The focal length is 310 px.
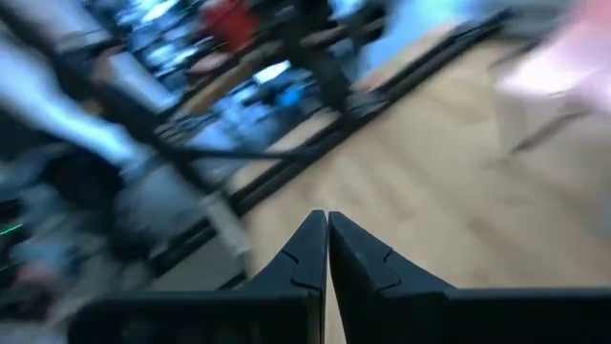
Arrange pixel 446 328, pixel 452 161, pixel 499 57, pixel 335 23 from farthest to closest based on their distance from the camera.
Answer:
pixel 499 57, pixel 452 161, pixel 335 23, pixel 446 328

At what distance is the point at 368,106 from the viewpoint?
29.88 inches

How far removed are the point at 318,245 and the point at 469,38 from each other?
0.828m

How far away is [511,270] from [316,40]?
1.275ft

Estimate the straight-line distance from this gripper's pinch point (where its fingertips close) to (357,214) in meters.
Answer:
0.490

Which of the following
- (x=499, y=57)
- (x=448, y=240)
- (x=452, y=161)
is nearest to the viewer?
(x=448, y=240)

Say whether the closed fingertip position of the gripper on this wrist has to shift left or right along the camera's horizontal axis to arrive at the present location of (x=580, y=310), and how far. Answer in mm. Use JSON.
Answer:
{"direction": "right", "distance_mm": 21}

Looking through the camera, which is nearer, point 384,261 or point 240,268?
point 384,261

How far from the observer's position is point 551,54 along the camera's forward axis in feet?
1.189

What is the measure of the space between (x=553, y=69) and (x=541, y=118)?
205 mm

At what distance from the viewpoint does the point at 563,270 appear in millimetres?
371

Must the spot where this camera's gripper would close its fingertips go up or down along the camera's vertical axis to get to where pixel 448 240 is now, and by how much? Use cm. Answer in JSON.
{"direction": "down", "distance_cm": 8.5}

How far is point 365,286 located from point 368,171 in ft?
1.930

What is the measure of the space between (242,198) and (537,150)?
61.6 cm

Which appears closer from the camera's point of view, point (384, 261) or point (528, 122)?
point (384, 261)

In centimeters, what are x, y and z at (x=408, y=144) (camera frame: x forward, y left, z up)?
(63.3, -21.3, 5.5)

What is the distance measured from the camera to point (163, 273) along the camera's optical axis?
2.618 feet

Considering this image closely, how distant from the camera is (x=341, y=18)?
0.389m

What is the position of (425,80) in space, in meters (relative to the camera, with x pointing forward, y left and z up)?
(0.735, -0.289, 0.216)

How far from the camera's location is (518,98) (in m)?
0.349

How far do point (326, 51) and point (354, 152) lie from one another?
1.078ft

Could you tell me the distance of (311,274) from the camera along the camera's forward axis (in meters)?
0.063

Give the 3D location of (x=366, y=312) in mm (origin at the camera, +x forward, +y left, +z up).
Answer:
(68, -14, -31)

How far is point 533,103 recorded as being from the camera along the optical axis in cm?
34.0

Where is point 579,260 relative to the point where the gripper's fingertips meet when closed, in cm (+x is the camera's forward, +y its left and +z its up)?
(25.9, -32.1, -8.8)

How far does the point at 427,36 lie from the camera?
831 millimetres
